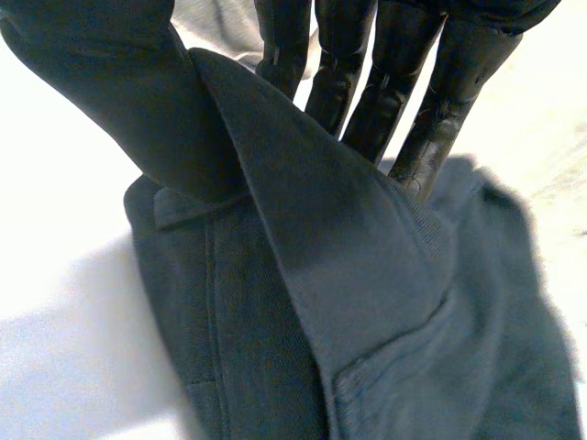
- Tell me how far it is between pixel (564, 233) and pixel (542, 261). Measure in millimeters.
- 54 mm
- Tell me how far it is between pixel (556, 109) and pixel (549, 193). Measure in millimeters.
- 134 mm
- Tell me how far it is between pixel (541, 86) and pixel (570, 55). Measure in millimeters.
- 54 mm
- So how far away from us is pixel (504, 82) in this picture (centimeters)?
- 60.9 cm
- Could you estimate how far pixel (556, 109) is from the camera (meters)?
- 0.566 m
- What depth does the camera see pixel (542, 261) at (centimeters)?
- 57.3 cm
